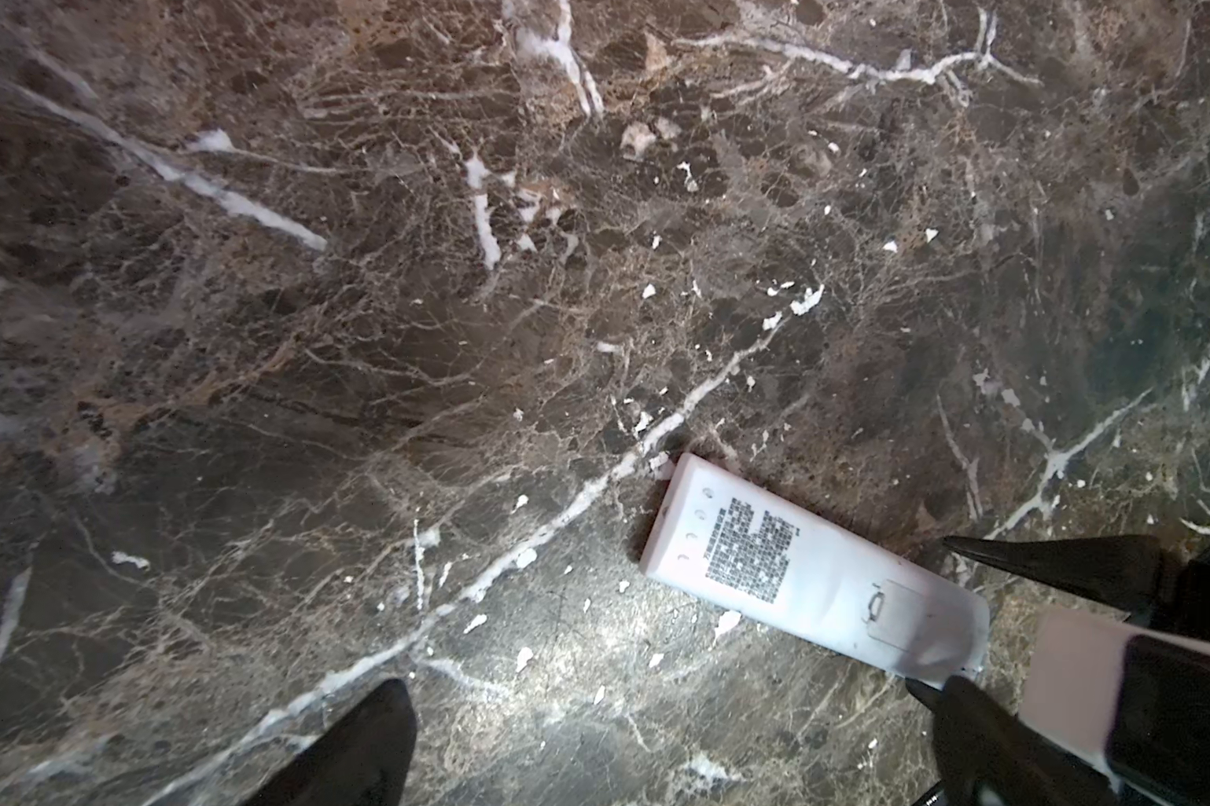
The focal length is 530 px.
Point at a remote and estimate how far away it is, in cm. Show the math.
Position in the image: (740, 546)
Endpoints: (799, 636), (843, 530)
Size in pixels = √((843 − 799)² + (636 − 530)²) = 115 px
Real size ≈ 4.7 cm
Depth = focal length × real size / size in pixels = 530 × 4.7 / 115 = 21.7 cm
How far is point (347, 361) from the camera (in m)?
0.184
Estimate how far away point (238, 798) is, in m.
0.172
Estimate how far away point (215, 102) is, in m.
0.171
